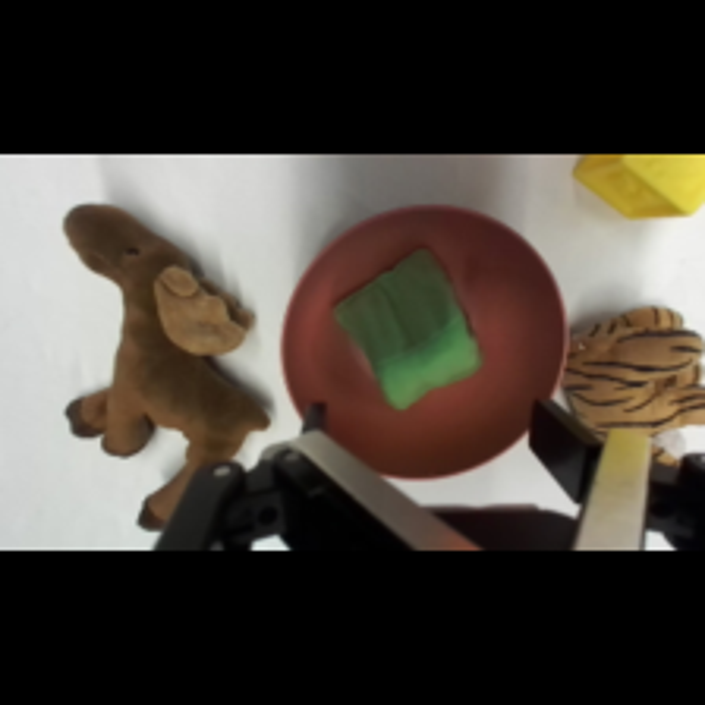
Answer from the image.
Checking: how far is the pink bowl seen at (520, 300) from the green triangle seen at (407, 325)? Give it in mm. A rough figure will do. Return JSON. Answer: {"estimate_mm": 78}
need width of the green triangle
Give it in mm. A rough figure will do. Return JSON. Answer: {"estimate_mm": 66}
